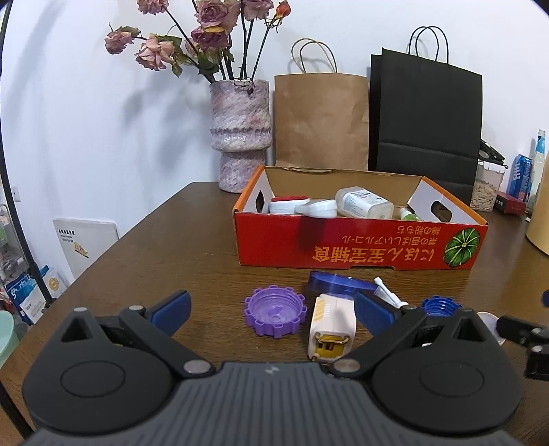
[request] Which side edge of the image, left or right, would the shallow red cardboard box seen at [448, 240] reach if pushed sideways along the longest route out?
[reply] Left
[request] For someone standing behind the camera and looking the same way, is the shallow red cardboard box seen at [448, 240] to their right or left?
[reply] Right
